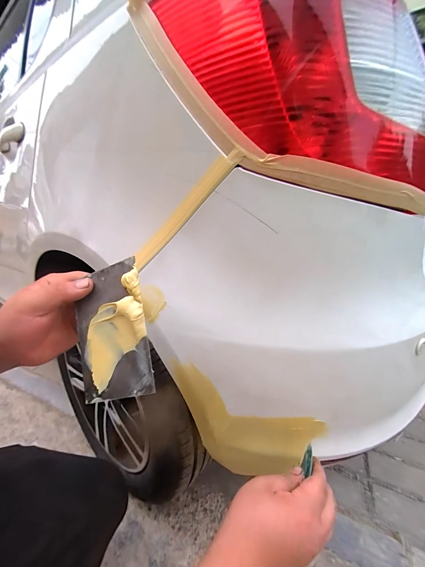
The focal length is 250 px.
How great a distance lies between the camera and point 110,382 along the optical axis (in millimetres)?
251

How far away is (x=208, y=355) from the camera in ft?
1.117

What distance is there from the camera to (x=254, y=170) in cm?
27.0

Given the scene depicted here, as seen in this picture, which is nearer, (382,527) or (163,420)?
(163,420)

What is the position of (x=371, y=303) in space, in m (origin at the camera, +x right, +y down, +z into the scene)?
(0.194, 0.024, 0.301)

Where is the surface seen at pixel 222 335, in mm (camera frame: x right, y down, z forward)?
(13, 69, 325)

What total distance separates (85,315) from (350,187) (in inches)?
12.27

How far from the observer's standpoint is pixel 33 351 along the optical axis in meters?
0.265

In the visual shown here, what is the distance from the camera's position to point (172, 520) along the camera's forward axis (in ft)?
1.998

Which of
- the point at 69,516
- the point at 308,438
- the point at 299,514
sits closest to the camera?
the point at 299,514

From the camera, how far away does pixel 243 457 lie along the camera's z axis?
38.6 centimetres

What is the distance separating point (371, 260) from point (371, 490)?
2.365 ft

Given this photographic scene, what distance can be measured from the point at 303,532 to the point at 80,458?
42.9cm

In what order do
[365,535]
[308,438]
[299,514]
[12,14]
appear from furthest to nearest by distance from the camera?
[12,14], [365,535], [308,438], [299,514]

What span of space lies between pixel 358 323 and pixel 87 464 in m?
0.534

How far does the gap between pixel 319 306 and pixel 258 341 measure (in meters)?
0.086

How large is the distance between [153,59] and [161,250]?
238mm

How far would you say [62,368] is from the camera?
2.449 feet

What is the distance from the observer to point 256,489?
272 millimetres

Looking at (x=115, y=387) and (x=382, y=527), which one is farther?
(x=382, y=527)

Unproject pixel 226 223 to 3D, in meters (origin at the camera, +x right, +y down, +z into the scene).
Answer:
(0.016, -0.072, 0.296)

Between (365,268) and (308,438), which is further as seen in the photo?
(308,438)

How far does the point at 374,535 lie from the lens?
0.569 m
